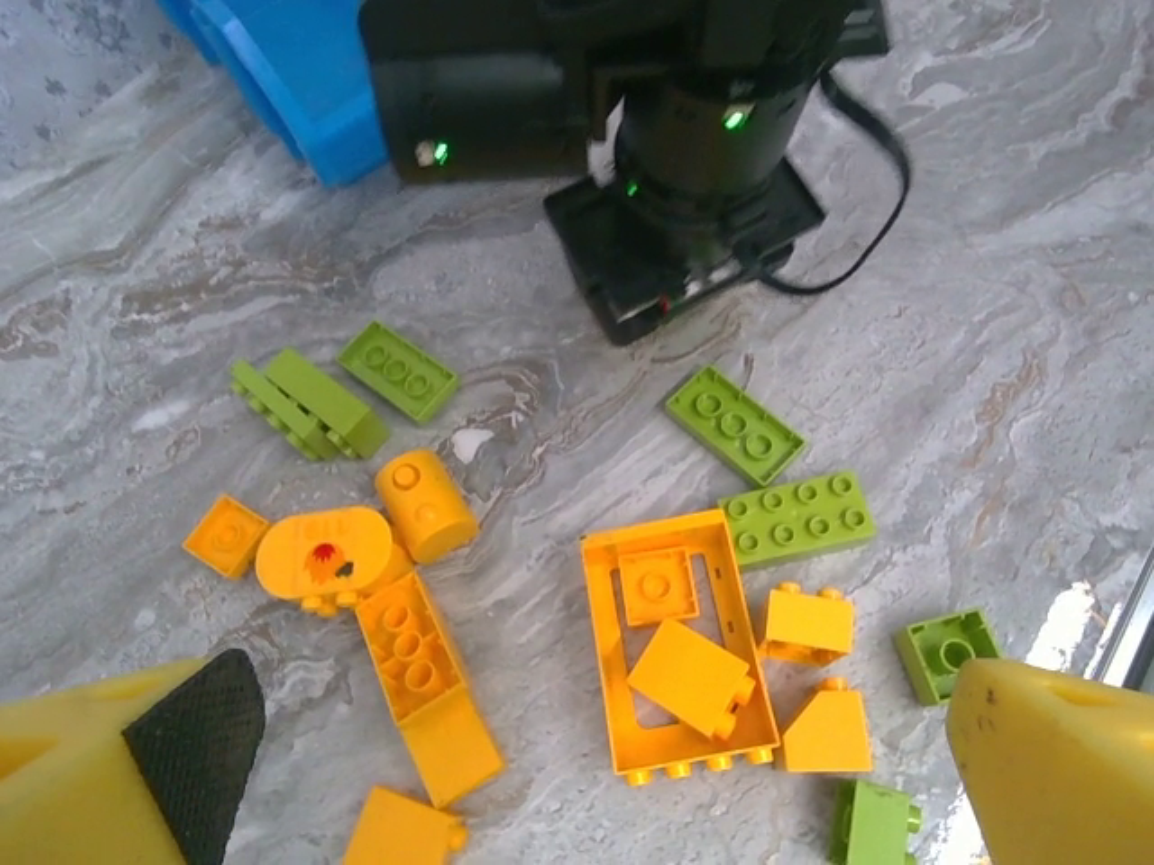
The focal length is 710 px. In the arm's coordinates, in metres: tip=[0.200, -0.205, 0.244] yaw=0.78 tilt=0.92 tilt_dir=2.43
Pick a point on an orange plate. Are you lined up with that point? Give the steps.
Orange plate: at (612, 701)
Going straight down, the gripper lands at: (651, 762)
Offset right in the picture ≈ -0.015 m
Offset up in the picture ≈ 0.023 m
Picture right, in the arm's axes = (cos(yaw), sin(yaw)) = (cos(0.78), sin(0.78)) = (0.711, 0.703)
Picture up, in the arm's axes = (-sin(yaw), cos(yaw)) = (-0.703, 0.711)
Move = offset right * picture right + offset up * picture up = -0.015 * (0.711, 0.703) + 0.023 * (-0.703, 0.711) = (-0.027, 0.006) m
Goal = tip + move = (0.200, -0.205) + (-0.027, 0.006) = (0.173, -0.199) m
Distance to move = sqrt((-0.027)^2 + 0.006^2) = 0.028 m
Lined up (within 0.02 m)? 0.028 >= 0.02, so no
